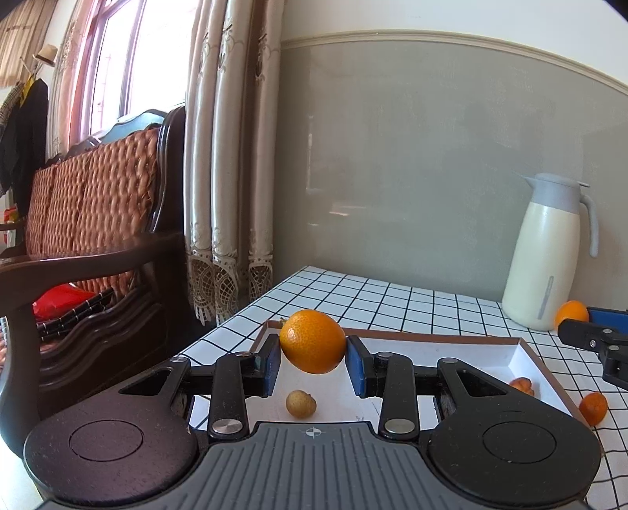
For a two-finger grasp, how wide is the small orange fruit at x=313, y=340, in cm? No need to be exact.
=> 3 cm.
